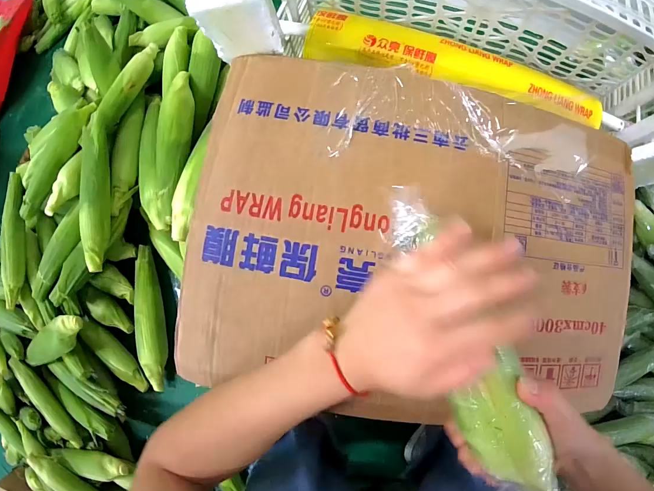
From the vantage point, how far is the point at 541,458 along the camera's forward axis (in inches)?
7.55

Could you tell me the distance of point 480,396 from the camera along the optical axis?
0.201 meters

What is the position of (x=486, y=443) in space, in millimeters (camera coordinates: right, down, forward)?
(97, 135, 198)

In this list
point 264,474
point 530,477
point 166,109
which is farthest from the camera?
point 166,109

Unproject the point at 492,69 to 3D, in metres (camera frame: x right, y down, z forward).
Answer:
(0.200, -0.223, 0.383)

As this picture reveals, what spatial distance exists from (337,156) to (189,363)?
24.6 centimetres

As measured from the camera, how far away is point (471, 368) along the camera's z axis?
19.0 cm

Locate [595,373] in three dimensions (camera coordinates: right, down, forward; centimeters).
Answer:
(28.7, 15.3, 30.4)

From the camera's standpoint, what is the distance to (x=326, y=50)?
41.4 centimetres

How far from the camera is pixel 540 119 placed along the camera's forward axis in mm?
329

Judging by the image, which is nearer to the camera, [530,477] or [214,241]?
[530,477]

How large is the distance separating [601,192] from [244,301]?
1.311ft

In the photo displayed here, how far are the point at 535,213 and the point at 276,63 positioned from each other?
312 mm

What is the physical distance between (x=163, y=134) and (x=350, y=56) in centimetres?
31.5

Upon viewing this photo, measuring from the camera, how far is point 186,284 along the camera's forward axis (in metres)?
0.333

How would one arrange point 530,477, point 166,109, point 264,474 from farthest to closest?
point 166,109 → point 264,474 → point 530,477

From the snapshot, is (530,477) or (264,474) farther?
(264,474)

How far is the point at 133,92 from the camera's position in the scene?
54.8 centimetres

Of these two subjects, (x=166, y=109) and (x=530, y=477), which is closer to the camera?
(x=530, y=477)

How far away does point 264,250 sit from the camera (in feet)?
1.084

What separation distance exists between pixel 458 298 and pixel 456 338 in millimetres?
24

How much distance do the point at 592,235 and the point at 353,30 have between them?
384mm

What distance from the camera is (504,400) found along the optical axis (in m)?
0.196
